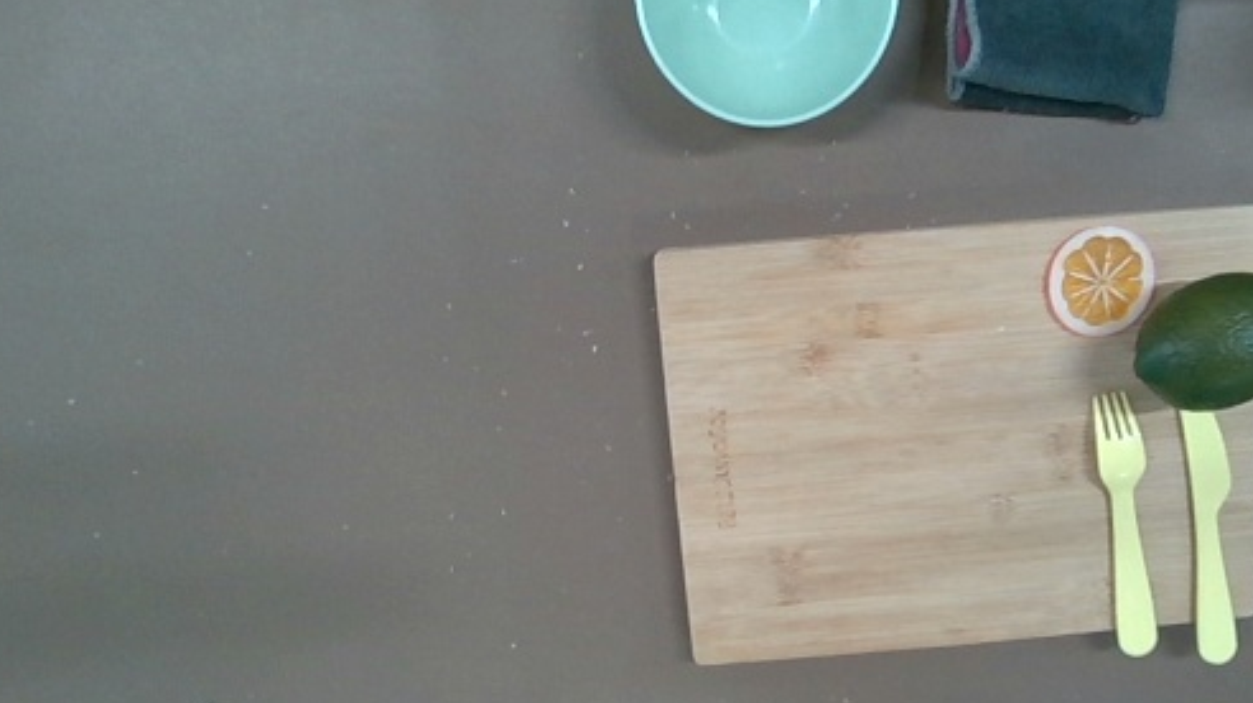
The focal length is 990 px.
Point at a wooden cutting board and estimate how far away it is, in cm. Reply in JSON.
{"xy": [941, 431], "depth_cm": 54.1}
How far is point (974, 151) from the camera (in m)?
0.518
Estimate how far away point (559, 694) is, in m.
0.588
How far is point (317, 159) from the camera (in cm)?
51.3
